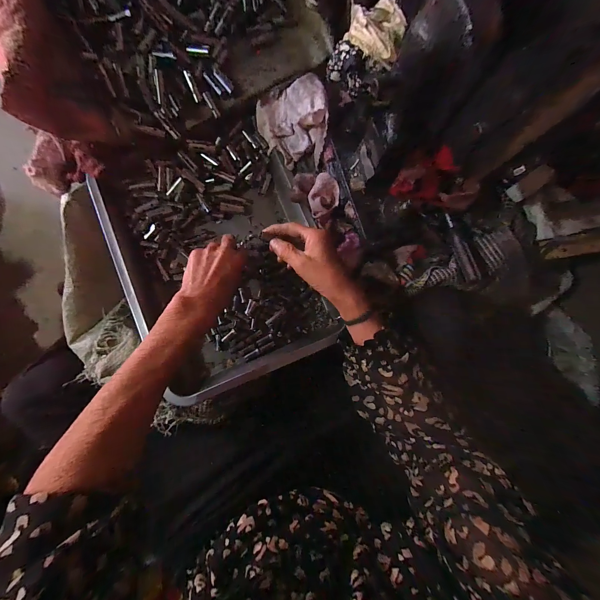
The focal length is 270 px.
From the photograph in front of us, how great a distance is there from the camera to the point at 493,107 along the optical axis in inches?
7.42

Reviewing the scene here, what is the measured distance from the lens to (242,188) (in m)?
0.438

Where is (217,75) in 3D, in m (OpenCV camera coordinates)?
(-0.114, -0.312, 0.374)

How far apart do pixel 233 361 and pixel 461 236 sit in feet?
1.240

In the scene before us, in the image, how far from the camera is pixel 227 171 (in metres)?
0.424

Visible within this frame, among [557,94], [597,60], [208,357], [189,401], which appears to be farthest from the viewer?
[208,357]

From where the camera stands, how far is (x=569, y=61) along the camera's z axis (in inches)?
5.52

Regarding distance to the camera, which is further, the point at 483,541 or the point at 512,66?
the point at 483,541

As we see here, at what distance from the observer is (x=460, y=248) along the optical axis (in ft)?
1.257

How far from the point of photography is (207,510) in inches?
15.18

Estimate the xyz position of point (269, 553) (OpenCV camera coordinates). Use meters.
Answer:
(-0.038, 0.319, 0.338)

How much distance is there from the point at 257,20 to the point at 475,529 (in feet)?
2.156

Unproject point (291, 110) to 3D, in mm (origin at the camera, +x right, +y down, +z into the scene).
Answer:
(-12, -264, 376)

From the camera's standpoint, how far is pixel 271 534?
1.172 feet

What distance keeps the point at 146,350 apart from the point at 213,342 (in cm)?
12.9

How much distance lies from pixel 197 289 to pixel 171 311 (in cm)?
3.8

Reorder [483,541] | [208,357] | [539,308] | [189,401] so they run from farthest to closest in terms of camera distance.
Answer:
[539,308]
[208,357]
[189,401]
[483,541]

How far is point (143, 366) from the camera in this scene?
267 mm

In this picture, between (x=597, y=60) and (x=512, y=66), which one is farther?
(x=512, y=66)

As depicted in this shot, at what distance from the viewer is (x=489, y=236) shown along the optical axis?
0.382m

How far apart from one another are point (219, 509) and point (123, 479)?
0.203 meters

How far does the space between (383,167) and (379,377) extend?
0.272 metres
